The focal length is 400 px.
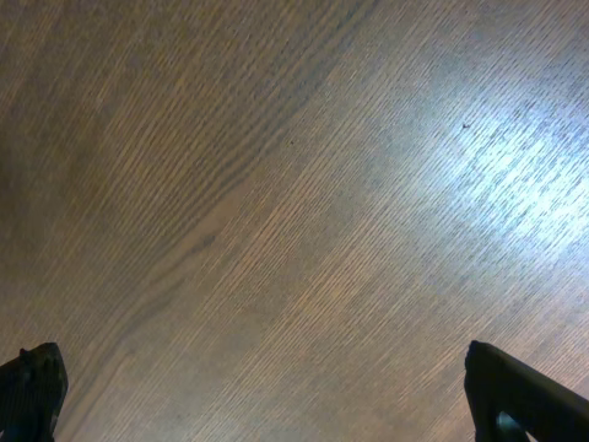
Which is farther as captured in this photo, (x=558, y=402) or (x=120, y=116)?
(x=120, y=116)

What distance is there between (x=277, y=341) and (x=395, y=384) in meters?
0.094

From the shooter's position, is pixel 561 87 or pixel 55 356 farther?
pixel 561 87

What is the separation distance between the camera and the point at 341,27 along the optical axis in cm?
21.2

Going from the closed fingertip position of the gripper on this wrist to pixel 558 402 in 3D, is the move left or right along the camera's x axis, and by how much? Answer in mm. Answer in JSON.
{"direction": "right", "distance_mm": 54}

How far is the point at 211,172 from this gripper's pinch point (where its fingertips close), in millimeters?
151

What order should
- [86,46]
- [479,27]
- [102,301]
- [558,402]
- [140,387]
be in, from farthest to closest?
[140,387] → [102,301] → [479,27] → [86,46] → [558,402]

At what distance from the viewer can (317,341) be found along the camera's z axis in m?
0.272

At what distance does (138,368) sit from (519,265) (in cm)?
26.2

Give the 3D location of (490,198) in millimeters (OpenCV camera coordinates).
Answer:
(119, -14, 255)

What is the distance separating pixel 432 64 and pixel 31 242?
25.4cm

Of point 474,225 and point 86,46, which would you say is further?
point 474,225

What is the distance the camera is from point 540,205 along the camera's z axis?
0.857 ft

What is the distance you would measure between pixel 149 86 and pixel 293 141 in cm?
8.5

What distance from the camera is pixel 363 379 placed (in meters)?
0.287

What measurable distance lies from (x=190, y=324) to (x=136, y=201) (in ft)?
0.288

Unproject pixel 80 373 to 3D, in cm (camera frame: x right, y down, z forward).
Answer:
(-14.6, 10.4, 25.7)

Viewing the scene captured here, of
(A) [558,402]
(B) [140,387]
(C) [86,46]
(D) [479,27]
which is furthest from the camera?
(B) [140,387]

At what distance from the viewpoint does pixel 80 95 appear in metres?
0.204

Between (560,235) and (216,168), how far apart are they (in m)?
0.222

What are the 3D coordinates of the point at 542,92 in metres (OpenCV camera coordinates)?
(0.140, -0.073, 0.239)

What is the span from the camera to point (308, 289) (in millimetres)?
258

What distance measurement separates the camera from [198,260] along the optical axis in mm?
242

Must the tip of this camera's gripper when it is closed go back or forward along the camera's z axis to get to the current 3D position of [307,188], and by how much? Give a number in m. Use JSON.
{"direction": "forward", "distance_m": 0.143}

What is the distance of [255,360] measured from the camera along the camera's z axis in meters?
0.271

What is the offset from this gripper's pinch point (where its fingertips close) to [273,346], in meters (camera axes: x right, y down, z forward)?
(-0.006, 0.050, 0.174)

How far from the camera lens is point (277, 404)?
0.285 m
